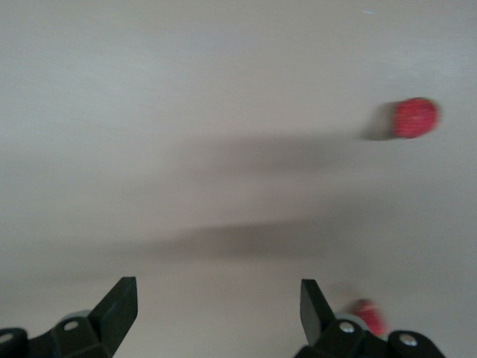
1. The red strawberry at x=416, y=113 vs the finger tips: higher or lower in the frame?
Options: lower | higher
higher
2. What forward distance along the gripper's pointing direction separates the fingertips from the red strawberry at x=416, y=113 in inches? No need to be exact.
3 inches
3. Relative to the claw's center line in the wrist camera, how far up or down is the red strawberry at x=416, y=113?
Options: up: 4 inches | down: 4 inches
up: 4 inches
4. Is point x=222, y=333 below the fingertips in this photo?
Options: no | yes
yes
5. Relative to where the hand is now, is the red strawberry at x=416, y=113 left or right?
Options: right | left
right
